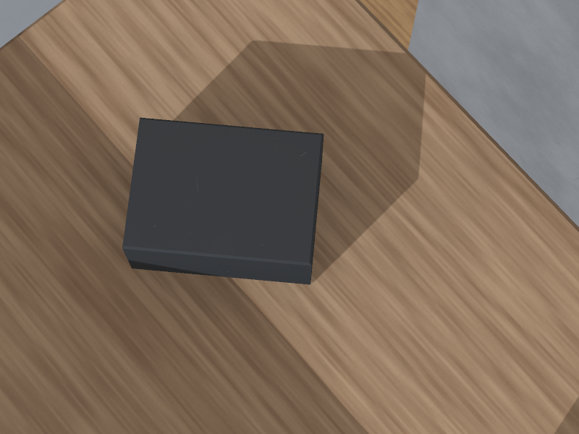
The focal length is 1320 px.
Say the depth of the box @ (224, 200). In meters, please. Roughly is fine.
0.45 metres

What depth does the camera see pixel (548, 315) at, in meters? Roughly is fine.
0.47 metres

Where along the depth axis is pixel (302, 255), counting from the camera, in meters? Roughly is fine.
0.44 metres

